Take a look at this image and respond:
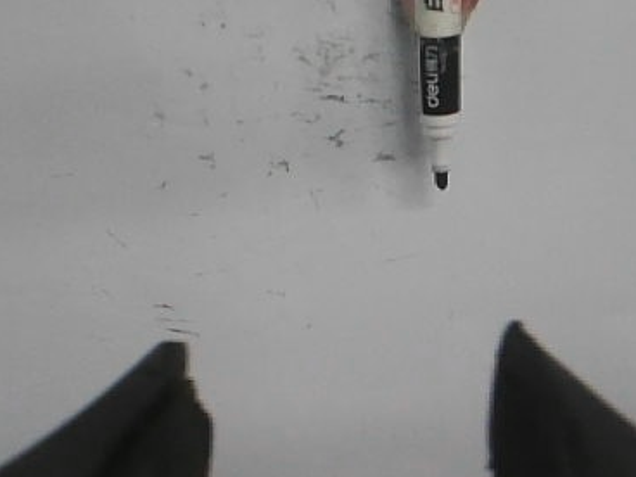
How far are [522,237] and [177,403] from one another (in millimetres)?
250

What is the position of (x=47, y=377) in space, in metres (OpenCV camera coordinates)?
(-0.114, 0.059, 0.369)

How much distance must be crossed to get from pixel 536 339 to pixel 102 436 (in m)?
0.289

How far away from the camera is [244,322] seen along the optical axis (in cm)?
35.5

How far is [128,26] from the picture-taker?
0.306m

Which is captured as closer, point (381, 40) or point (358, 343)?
point (381, 40)

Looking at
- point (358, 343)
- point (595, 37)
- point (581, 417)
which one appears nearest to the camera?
point (581, 417)

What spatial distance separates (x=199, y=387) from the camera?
1.211 feet

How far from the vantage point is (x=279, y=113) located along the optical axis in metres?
0.318

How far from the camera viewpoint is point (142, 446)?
0.097 m

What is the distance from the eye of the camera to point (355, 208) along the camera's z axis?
33.3 centimetres

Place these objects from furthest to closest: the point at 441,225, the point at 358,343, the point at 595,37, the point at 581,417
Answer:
the point at 358,343
the point at 441,225
the point at 595,37
the point at 581,417

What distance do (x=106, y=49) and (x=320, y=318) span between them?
136 millimetres

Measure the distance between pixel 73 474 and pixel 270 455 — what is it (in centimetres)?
30.7

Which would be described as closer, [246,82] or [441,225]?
[246,82]

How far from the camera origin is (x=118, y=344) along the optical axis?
0.361m

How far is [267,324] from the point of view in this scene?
355 mm

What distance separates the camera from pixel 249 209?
1.097 ft

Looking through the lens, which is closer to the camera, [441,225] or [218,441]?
[441,225]

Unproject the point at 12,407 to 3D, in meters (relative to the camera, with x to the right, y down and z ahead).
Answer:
(-0.131, 0.072, 0.376)

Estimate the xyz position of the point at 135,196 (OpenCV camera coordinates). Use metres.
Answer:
(-0.071, -0.017, 0.334)

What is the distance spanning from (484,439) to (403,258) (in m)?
0.097

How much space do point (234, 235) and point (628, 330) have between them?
0.555ft
